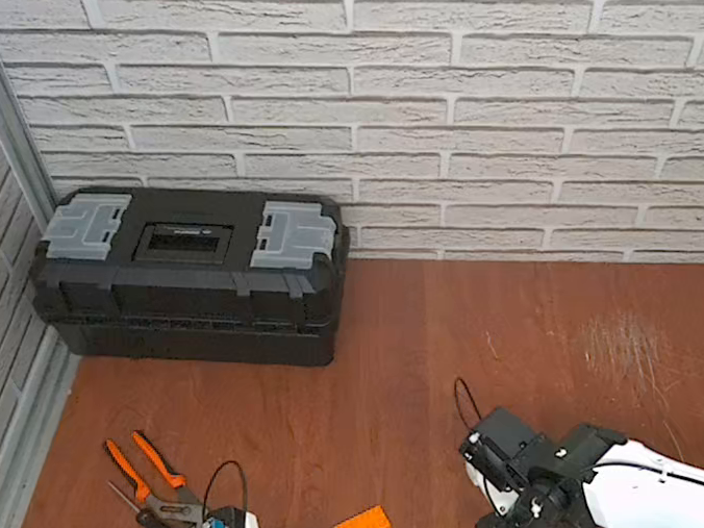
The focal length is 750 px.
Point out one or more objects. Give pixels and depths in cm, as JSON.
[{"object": "orange lego brick", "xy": [372, 522], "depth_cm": 94.7}, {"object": "black plastic toolbox", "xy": [196, 274], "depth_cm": 98.4}]
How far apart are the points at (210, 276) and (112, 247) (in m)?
0.147
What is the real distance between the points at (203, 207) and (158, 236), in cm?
7.9
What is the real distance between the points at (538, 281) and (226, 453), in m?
0.565
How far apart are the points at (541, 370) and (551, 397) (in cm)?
4.8
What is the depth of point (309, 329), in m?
1.013
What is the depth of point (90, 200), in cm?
107.0
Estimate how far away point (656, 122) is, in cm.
106.3
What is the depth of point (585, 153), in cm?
110.3
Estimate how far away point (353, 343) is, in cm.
114.0
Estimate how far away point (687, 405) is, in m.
1.072
